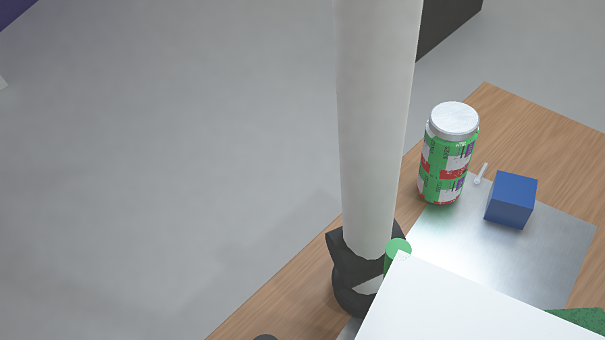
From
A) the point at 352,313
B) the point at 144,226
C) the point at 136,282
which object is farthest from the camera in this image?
the point at 144,226

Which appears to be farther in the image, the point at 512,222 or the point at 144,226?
the point at 144,226

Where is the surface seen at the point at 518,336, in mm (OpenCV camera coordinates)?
(134, 103, 265)

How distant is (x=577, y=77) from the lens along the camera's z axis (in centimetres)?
191.1

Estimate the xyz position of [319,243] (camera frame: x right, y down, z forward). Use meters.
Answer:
(0.025, 0.104, 0.609)

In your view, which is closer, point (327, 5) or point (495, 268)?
point (495, 268)

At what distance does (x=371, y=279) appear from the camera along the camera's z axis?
0.486 meters

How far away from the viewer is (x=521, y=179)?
57.7 centimetres

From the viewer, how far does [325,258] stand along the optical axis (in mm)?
593

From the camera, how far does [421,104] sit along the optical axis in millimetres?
1912

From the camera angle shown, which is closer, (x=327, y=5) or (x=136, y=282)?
(x=136, y=282)

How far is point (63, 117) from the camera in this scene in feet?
7.031

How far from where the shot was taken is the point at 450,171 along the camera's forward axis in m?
0.561

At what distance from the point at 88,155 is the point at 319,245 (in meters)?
1.680

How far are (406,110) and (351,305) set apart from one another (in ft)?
0.988

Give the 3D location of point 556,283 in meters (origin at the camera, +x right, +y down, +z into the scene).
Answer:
(0.317, 0.142, 0.535)

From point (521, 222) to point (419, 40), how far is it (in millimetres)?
1607

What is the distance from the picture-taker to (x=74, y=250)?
1624 millimetres

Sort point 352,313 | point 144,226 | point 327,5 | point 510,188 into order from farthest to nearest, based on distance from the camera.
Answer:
1. point 327,5
2. point 144,226
3. point 510,188
4. point 352,313

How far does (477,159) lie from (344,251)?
34.0 cm

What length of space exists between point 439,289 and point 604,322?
0.318 m

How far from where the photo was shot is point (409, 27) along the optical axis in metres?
0.233

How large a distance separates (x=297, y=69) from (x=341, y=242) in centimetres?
182.4
